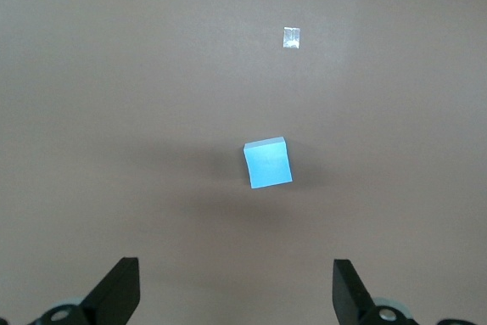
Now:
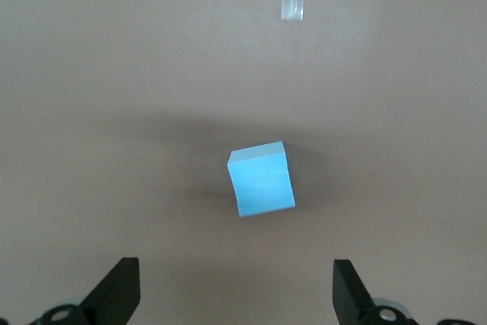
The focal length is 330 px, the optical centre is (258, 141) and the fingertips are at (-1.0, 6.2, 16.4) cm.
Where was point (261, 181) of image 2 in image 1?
[268, 162]
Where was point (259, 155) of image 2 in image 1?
[266, 144]
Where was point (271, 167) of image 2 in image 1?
[275, 152]
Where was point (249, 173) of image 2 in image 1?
[259, 156]
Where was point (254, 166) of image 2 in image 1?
[262, 152]
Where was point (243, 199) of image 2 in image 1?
[255, 175]
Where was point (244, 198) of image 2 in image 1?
[256, 174]
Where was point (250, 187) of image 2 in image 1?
[260, 166]
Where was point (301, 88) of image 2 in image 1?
[298, 97]
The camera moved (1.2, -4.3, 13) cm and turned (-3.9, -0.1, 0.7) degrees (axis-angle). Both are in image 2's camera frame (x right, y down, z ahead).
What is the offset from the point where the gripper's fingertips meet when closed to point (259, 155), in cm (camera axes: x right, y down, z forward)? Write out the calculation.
Same point in image 1: (266, 144)
Lens distortion: small
Without the rotation = (266, 144) rotated by (3.9, 0.1, -0.7) degrees = (266, 121)
Disparity in y = 121 - 155 = -34 px
Pixels from centre = 121 - 141 = -20 px
Depth = (focal length × move down - pixels from centre × move ahead) / disparity = (330 × (-4.3) - (-20) × 13) / (-34) = (-1419 - (-260)) / (-34) = -1159 / (-34) = 34.1 cm
Right of the camera = (x - centre x) × depth / focal length = (259 - 258) × 34.1 / 330 = 0.1 cm
Down from the camera = (y - centre y) × depth / focal length = (155 - 141) × 34.1 / 330 = 1.4 cm
Offset = (right, down, depth) - fingertips = (0.1, 1.4, 34.1) - (-1.0, 6.2, 16.4) = (1.1, -4.8, 17.7) cm
Between the fingers? no
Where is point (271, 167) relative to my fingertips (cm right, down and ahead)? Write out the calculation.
Same point in image 1: (275, 152)
Lens distortion: small
Without the rotation = (275, 152) rotated by (3.9, 0.1, -0.7) degrees = (276, 129)
Disparity in y = 129 - 167 = -38 px
Pixels from centre = 129 - 141 = -12 px
Depth = (focal length × move down - pixels from centre × move ahead) / disparity = (330 × (-4.3) - (-12) × 13) / (-38) = (-1419 - (-156)) / (-38) = -1263 / (-38) = 33.2 cm
Right of the camera = (x - centre x) × depth / focal length = (271 - 258) × 33.2 / 330 = 1.3 cm
Down from the camera = (y - centre y) × depth / focal length = (167 - 141) × 33.2 / 330 = 2.6 cm
Offset = (right, down, depth) - fingertips = (1.3, 2.6, 33.2) - (-1.0, 6.2, 16.4) = (2.3, -3.6, 16.8) cm
Between the fingers? no
